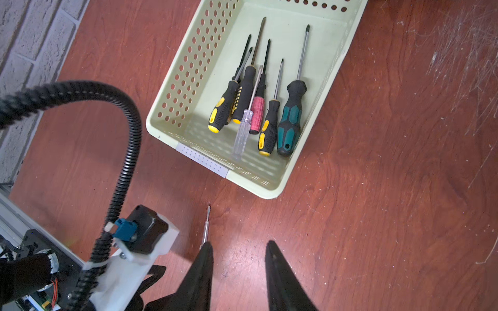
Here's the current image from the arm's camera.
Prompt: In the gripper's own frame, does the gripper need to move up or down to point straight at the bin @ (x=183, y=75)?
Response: up

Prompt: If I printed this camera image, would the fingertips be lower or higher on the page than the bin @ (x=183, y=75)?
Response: lower

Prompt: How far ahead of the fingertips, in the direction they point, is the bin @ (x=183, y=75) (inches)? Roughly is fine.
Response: 9 in

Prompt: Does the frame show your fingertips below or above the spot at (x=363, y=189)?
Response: below

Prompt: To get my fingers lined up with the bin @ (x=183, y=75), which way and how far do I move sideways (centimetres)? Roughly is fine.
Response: 9 cm left

